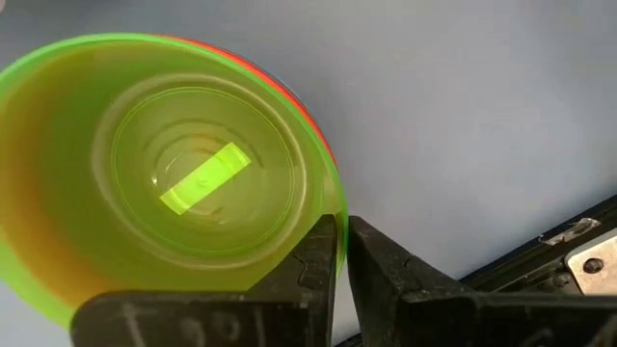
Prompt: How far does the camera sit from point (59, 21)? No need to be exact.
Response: roughly 5 in

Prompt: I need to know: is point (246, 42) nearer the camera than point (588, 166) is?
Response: yes

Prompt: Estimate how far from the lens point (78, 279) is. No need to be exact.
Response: roughly 5 in

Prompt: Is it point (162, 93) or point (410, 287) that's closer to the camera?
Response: point (410, 287)

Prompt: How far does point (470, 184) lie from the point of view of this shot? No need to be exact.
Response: roughly 6 in

